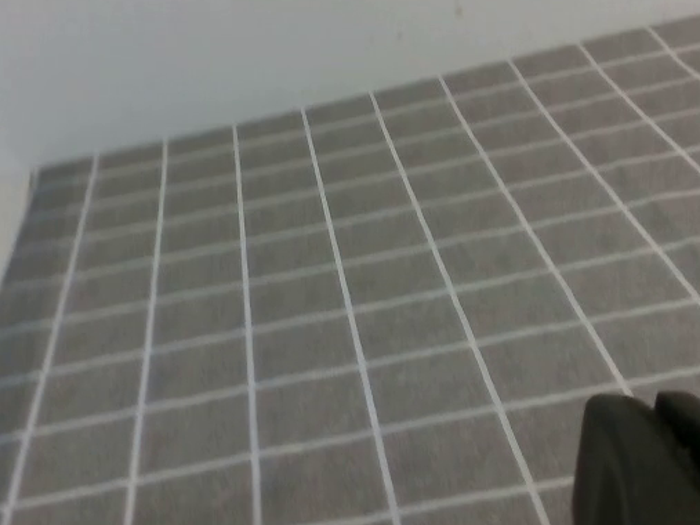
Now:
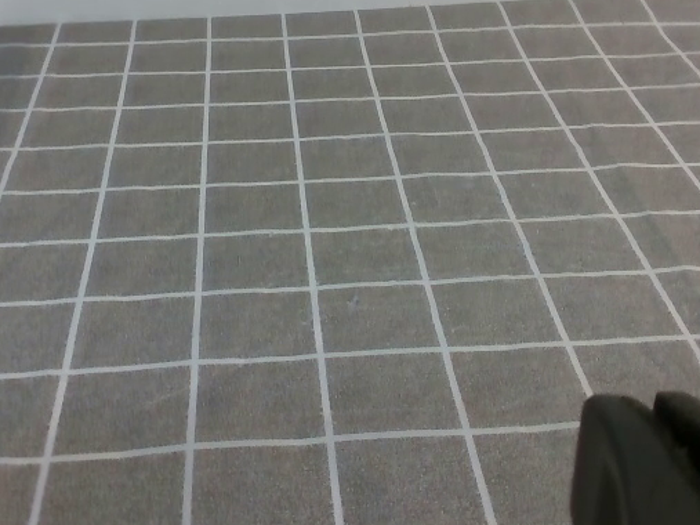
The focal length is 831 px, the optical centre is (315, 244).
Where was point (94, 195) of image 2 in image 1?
[145, 308]
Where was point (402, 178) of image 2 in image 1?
[437, 246]
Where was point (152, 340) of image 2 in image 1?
[212, 439]
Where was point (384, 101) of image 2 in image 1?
[410, 174]
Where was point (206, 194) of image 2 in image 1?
[249, 291]
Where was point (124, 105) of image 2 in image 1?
[164, 221]
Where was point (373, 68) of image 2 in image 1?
[395, 144]
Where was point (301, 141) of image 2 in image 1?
[335, 226]
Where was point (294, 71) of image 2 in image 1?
[320, 160]
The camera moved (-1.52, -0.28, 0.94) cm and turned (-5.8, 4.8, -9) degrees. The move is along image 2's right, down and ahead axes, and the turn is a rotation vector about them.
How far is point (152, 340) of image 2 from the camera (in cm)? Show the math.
In image 1: (212, 439)
Lens distortion: small
Without the rotation = (212, 439) rotated by (5.8, -4.8, 9) degrees = (120, 331)
Disparity in x = 120 - 152 = -32 px
Pixels from centre = 120 - 315 = -195 px
Depth = (focal length * move right - pixels from centre * move ahead) / disparity = (831 * (-1.52) - (-195) * 0.94) / (-32) = (-1263.12 - (-183.3)) / (-32) = -1079.82 / (-32) = 33.7 cm
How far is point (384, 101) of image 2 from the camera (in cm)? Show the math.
In image 1: (410, 174)
Lens distortion: small
Without the rotation = (410, 174) rotated by (5.8, -4.8, 9) degrees = (357, 100)
Disparity in x = 357 - 384 = -27 px
Pixels from centre = 357 - 315 = 42 px
Depth = (focal length * move right - pixels from centre * move ahead) / disparity = (831 * (-1.52) - 42 * 0.94) / (-27) = (-1263.12 - 39.48) / (-27) = -1302.6 / (-27) = 48.2 cm
